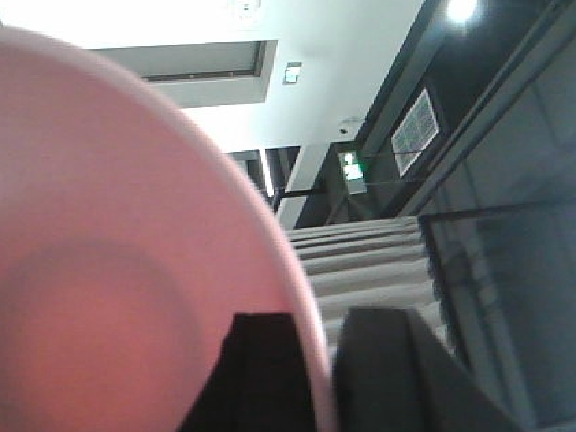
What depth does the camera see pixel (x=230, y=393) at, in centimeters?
Approximately 8.9 centimeters.
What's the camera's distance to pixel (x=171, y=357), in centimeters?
15.5 centimeters.
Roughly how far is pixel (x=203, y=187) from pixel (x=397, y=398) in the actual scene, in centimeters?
That's roughly 6.2 centimeters.
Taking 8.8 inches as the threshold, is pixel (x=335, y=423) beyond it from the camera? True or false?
False.
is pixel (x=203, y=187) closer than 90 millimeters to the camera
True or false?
False.
